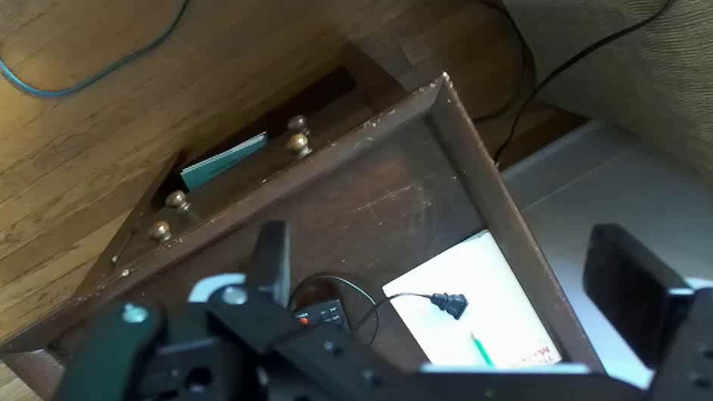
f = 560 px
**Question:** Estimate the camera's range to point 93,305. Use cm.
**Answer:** 53.0 centimeters

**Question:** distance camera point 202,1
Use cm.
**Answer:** 109.3 centimeters

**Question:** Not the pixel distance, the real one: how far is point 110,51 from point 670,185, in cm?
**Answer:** 107.7 centimeters

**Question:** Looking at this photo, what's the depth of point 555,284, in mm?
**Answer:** 571 millimeters

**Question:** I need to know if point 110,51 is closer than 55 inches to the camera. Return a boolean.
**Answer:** true

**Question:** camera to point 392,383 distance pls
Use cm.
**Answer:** 8.5 centimeters

